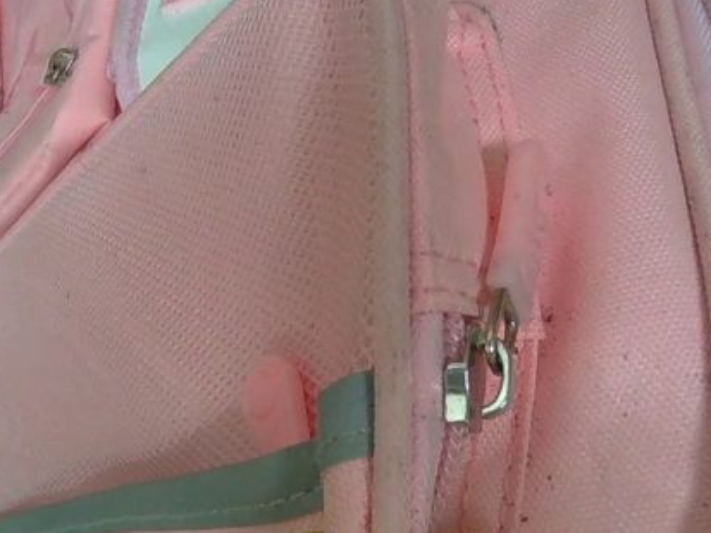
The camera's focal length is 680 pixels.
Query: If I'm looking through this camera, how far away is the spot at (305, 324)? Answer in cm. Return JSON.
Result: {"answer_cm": 11.5}
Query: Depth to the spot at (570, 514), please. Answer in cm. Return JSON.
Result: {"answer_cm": 9.9}
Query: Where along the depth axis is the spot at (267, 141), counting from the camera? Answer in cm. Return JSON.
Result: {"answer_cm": 12.8}
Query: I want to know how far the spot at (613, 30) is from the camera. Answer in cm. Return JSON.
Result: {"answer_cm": 13.4}
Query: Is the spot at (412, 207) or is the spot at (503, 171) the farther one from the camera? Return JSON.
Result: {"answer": "spot at (503, 171)"}
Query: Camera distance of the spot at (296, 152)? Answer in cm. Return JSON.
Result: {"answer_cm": 12.2}
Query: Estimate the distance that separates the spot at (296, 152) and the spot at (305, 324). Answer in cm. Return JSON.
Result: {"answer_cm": 3.1}
